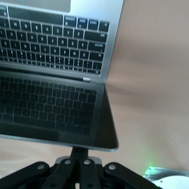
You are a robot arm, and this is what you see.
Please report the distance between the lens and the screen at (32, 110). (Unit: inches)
8 in.

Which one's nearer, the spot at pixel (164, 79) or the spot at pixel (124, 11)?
The spot at pixel (124, 11).

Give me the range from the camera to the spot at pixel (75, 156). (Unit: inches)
5 in.

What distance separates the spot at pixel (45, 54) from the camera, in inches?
12 in.

